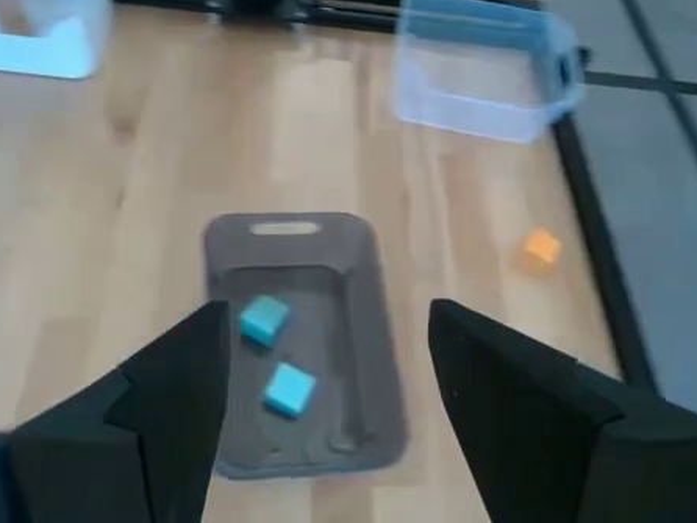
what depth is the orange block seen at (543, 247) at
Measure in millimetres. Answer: About 496 millimetres
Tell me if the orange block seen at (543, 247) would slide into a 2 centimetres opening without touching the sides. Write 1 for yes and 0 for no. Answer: 0
